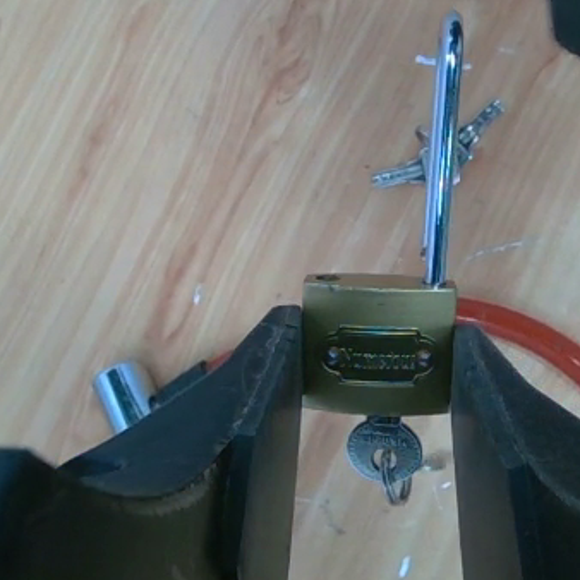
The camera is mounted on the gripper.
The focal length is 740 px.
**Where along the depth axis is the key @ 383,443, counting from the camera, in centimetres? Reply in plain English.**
Along the camera's viewing axis, the key @ 383,443 is 15cm out.

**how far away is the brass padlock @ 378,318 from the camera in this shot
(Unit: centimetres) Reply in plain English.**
From the viewpoint of this photo, the brass padlock @ 378,318 is 14cm away.

